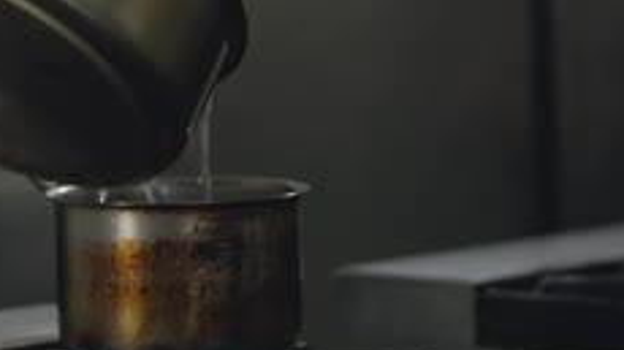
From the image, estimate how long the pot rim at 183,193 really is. 0.15m
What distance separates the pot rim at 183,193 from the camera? 1.68m
